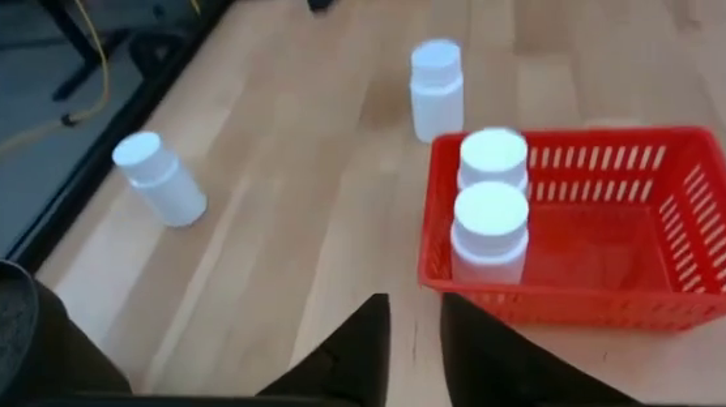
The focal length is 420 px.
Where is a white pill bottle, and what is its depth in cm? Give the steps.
Position in the image: (435, 56)
Endpoints: (411, 91), (462, 91)
Apparent size = 462 - 411 = 51 px
Actual size ≈ 3.7 cm
Distance = focal length * actual size / apparent size = 420 * 3.7 / 51 = 30.5 cm
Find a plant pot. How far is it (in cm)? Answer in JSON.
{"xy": [21, 358], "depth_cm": 16.8}
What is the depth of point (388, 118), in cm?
37.2
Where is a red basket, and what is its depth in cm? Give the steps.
Position in the image: (648, 255)
Endpoints: (598, 131), (598, 325)
Apparent size = 325 - 131 = 194 px
Actual size ≈ 11.2 cm
Distance = focal length * actual size / apparent size = 420 * 11.2 / 194 = 24.2 cm
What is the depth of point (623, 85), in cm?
34.2
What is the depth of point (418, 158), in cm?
33.4
